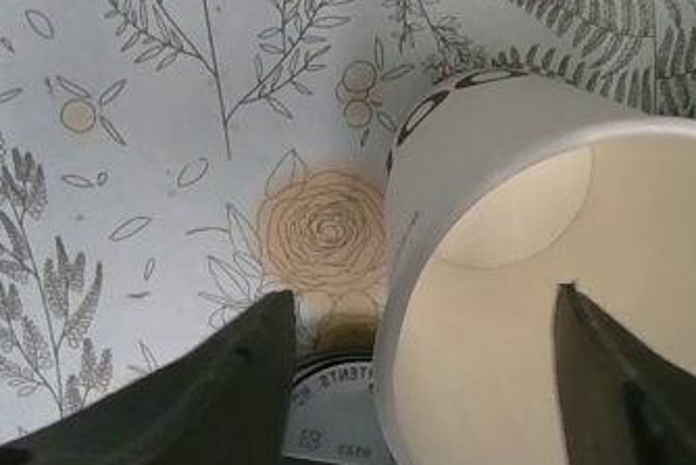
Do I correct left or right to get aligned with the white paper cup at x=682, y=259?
right
